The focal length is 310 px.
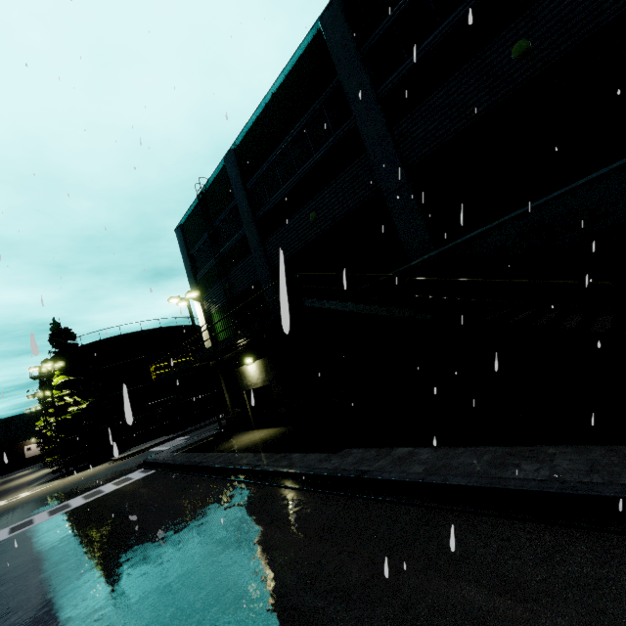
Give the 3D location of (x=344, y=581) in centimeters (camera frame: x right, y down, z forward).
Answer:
(47, 397, 463)

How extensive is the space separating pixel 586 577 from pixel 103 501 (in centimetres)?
1769

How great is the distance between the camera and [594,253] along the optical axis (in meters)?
7.36

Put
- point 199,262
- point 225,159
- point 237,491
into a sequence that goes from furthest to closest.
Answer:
point 199,262 → point 225,159 → point 237,491

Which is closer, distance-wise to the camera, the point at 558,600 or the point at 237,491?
the point at 558,600

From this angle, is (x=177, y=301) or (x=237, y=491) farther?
(x=177, y=301)

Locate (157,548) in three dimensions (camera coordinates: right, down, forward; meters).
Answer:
(-3.83, 5.81, 7.73)

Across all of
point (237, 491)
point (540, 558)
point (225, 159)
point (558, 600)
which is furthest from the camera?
point (225, 159)

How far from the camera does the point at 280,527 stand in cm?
682

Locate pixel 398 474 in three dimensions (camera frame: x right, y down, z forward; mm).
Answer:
(1872, 3542, 6848)

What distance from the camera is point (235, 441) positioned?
17.2m

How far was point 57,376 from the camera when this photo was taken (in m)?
29.8

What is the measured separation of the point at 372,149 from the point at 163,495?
1507 cm

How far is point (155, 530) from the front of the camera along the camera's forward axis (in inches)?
351

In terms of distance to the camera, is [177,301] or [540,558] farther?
[177,301]

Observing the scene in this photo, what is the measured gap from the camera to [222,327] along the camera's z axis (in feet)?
66.1

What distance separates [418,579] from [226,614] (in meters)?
2.93

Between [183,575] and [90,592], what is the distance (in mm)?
2370

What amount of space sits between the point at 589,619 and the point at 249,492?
327 inches

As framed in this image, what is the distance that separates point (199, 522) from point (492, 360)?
941 centimetres

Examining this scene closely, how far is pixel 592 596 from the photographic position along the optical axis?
3.30 metres

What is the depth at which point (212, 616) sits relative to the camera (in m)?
4.78

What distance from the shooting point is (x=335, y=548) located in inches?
216
